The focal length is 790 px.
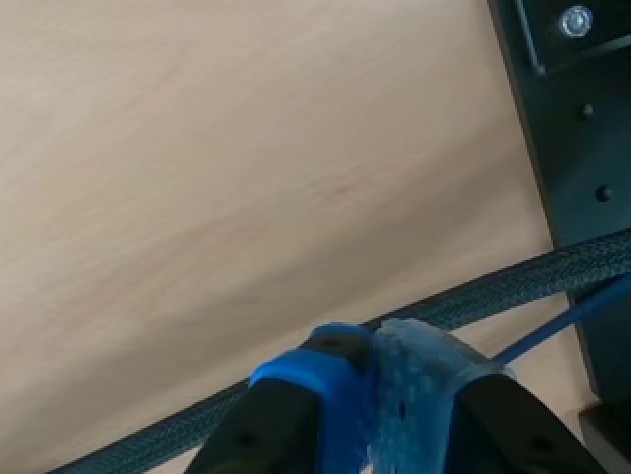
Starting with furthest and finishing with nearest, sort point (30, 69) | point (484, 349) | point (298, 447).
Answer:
point (484, 349) > point (30, 69) > point (298, 447)

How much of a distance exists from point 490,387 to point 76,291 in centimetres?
21.4

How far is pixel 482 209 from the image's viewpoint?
0.293 meters

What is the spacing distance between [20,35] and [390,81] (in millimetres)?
126

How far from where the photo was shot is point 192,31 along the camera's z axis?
0.901 ft

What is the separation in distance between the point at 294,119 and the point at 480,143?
0.221 feet

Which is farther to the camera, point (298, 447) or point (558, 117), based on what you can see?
point (558, 117)

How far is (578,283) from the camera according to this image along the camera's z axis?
0.261 m

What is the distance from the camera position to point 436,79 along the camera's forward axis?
0.285m

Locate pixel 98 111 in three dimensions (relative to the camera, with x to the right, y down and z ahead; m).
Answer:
(-0.075, -0.043, 0.276)

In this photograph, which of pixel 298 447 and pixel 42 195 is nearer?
pixel 298 447

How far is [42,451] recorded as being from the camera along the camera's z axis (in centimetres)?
29.4

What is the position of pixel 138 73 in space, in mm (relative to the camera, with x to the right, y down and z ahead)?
(-60, -55, 275)

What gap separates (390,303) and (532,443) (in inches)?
8.10

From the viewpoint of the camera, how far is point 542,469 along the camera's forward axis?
0.084 meters

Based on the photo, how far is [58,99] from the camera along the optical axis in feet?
0.900

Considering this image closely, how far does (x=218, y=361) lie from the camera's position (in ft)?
0.963
